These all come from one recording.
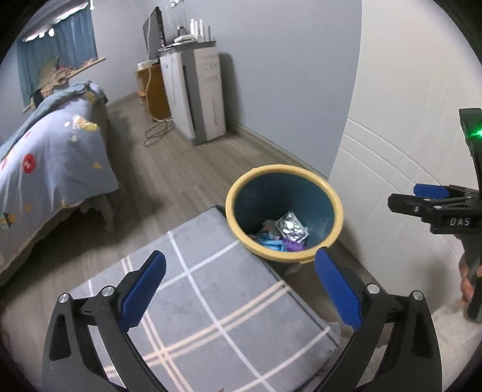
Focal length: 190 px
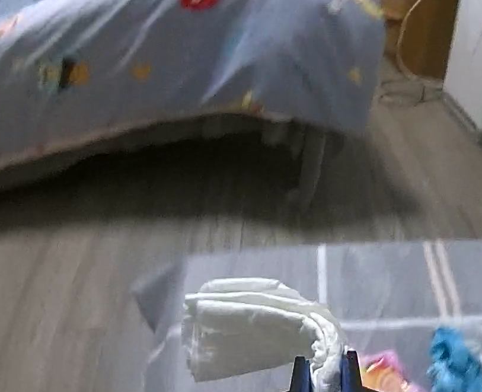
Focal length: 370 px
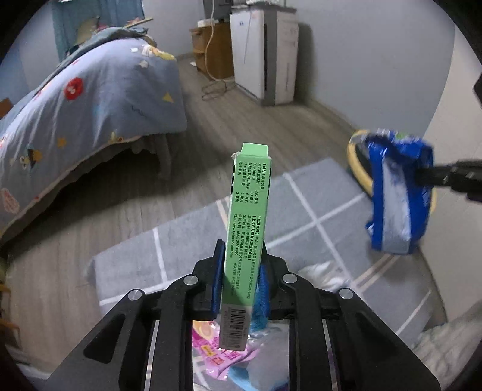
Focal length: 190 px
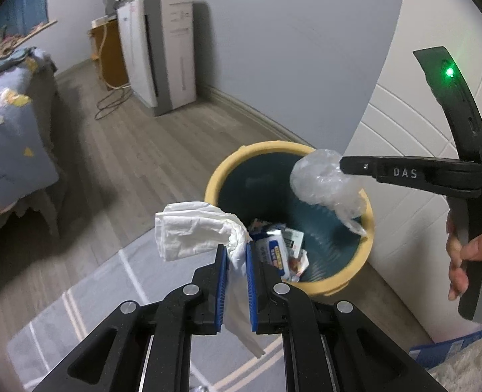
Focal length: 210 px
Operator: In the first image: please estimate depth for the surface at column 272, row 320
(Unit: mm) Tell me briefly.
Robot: Looks like 261 mm.
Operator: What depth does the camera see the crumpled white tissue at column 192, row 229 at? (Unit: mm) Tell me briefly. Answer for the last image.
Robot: Close to 126 mm.
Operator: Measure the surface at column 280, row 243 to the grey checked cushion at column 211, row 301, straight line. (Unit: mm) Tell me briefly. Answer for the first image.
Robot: Looks like 226 mm.
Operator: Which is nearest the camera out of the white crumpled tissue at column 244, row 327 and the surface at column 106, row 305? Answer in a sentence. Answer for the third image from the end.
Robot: The white crumpled tissue at column 244, row 327 is closer to the camera.
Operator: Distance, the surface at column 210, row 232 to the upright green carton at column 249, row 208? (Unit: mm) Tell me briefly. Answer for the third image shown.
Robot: Around 201 mm, point to point.
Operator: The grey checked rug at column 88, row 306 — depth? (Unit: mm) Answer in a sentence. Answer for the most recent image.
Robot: I'd estimate 198 mm.
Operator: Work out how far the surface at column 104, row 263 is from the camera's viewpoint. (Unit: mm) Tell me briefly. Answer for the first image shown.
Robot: Somewhere near 556 mm.
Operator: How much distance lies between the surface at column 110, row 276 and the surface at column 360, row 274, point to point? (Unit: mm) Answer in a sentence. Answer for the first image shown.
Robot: It's about 730 mm.
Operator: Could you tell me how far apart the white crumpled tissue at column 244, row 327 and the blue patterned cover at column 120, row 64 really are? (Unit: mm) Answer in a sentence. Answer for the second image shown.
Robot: It's about 695 mm.
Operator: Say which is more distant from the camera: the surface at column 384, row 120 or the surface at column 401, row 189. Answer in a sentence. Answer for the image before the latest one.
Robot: That's the surface at column 384, row 120.
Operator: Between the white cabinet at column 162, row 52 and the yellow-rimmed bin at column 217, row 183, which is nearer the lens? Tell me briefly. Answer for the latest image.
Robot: Looks like the yellow-rimmed bin.
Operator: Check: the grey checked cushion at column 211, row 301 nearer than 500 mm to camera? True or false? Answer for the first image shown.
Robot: True.
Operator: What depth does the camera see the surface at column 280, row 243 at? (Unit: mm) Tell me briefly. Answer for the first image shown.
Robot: 444 mm or so.
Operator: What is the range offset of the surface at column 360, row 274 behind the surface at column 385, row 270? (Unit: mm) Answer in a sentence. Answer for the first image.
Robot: Depth difference is 77 mm.
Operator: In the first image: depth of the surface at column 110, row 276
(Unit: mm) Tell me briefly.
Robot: Depth: 311 mm.
